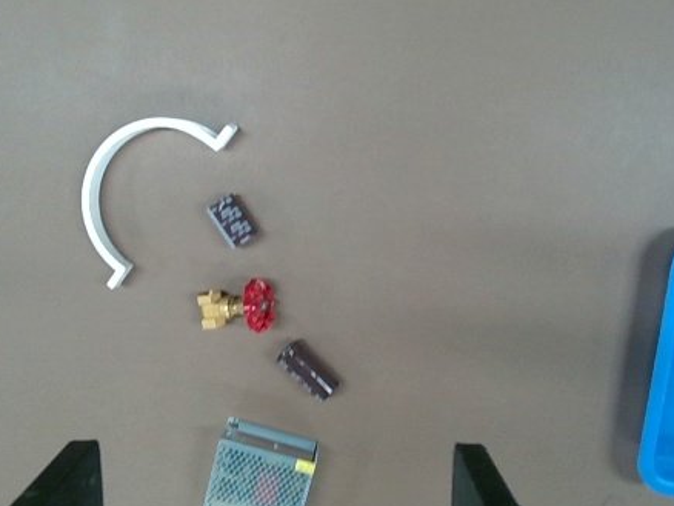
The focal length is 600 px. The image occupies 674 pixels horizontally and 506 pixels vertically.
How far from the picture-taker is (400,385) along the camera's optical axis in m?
0.613

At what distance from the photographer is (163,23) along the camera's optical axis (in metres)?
0.560

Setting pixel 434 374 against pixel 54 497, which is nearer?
pixel 54 497

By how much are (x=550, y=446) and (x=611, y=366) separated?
103mm

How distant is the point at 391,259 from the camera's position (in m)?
0.592

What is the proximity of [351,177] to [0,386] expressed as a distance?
0.435 metres

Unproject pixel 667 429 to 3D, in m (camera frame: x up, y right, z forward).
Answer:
(-0.179, 0.332, 0.610)

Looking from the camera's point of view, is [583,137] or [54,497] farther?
[583,137]

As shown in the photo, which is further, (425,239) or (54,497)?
(425,239)

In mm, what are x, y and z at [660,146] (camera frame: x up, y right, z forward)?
(100, 305, 570)

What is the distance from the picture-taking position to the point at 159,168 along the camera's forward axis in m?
0.582

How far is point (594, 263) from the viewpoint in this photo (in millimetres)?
589

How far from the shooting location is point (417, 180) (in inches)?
22.81

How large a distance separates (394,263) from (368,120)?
14.1 cm

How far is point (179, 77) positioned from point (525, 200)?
1.161 feet

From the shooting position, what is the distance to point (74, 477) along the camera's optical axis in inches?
5.22

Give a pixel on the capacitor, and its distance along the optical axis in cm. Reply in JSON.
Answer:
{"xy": [310, 366], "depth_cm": 59.0}

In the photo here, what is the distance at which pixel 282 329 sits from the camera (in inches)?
23.87
